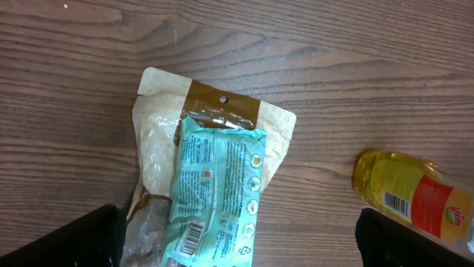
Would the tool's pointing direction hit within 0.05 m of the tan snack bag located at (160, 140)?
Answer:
no
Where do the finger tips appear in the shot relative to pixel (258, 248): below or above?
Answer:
above
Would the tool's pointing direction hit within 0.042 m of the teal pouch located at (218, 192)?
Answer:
no
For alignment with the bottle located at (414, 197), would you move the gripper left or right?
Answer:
right
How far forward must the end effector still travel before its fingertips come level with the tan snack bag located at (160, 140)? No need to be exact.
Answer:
about 0.11 m
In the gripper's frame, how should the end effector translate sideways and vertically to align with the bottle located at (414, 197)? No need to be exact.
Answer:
right 0.15 m / down 0.07 m
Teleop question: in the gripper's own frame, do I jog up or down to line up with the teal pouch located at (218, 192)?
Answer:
down
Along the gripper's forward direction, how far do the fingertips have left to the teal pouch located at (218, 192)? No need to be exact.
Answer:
about 0.09 m
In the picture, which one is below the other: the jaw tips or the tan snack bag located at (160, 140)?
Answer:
the jaw tips
